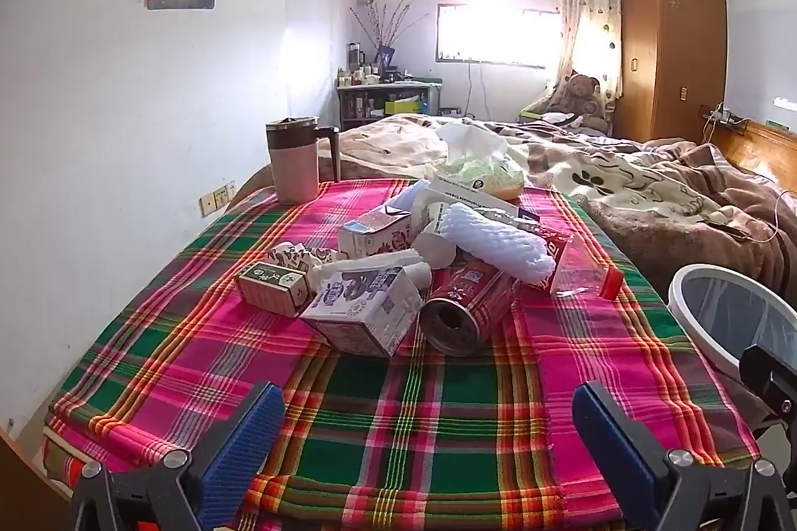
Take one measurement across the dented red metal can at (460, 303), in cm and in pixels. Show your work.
Actual size ≈ 4.9 cm
Edges: (437, 288), (496, 326)
Size in the image = √((496 − 437)² + (326 − 288)²) = 70 px
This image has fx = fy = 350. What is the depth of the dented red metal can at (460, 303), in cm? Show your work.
Distance = focal length × actual size / size in the image = 350 × 4.9 / 70 = 24.5 cm
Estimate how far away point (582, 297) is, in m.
0.31
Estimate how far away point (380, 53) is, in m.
2.35
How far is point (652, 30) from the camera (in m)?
1.40
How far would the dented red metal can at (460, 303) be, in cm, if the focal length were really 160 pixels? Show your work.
Distance = focal length × actual size / size in the image = 160 × 4.9 / 70 = 11.2 cm
